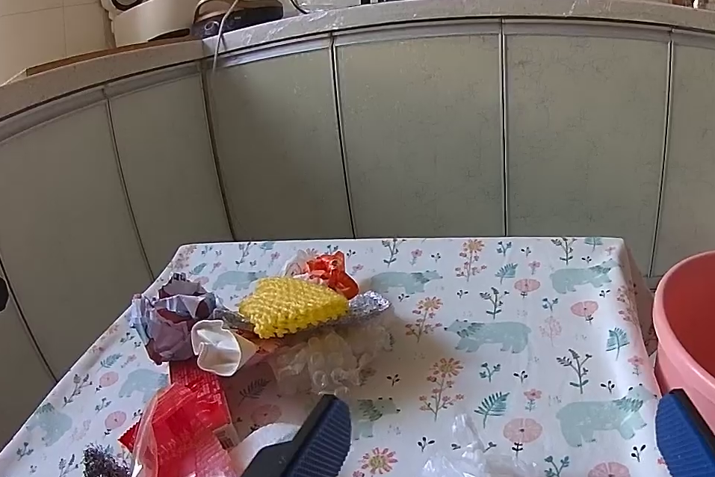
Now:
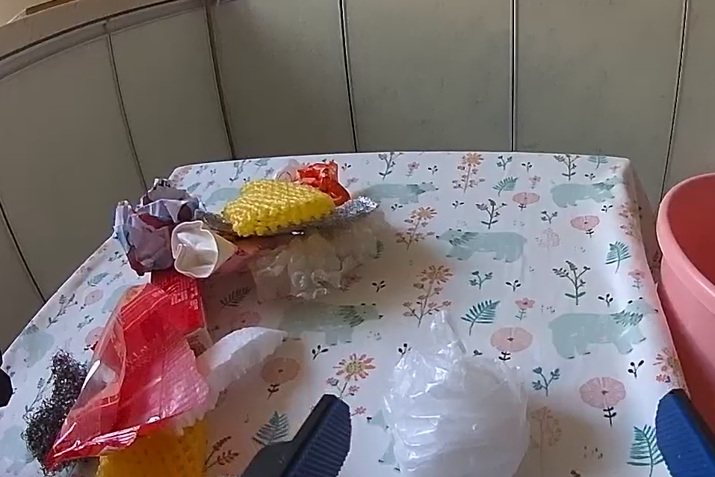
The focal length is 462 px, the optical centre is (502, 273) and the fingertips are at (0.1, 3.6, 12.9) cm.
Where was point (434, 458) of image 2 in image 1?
out of view
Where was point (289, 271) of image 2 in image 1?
[310, 370]
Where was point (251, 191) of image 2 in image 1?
[266, 289]
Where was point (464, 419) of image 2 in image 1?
out of view
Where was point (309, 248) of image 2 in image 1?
[327, 347]
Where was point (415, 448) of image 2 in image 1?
out of view
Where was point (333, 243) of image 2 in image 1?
[349, 341]
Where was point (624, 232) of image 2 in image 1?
[622, 318]
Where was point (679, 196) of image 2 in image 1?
[672, 280]
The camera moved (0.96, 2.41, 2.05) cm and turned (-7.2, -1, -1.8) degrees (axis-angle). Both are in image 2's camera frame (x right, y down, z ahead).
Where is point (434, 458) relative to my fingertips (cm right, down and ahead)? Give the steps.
Same point in image 1: out of view, so can't triangulate
Estimated depth: about 15.7 cm
Right of the camera: about -2.5 cm
Down from the camera: about 6.7 cm
Offset = (right, down, depth) - fingertips = (-2.5, 6.7, 15.7) - (0.1, 3.6, 12.9) = (-2.6, 3.1, 2.8) cm
Is that point where the fingertips would close? no
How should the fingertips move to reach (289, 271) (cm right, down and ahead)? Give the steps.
Same point in image 1: (310, 370)
Lens distortion: too large to triangulate
Estimated depth: about 26.0 cm
Right of the camera: about -13.0 cm
Down from the camera: about -0.1 cm
Offset = (right, down, depth) - fingertips = (-13.0, -0.1, 26.0) - (0.1, 3.6, 12.9) = (-13.1, -3.7, 13.1) cm
Is that point where the fingertips would close? no
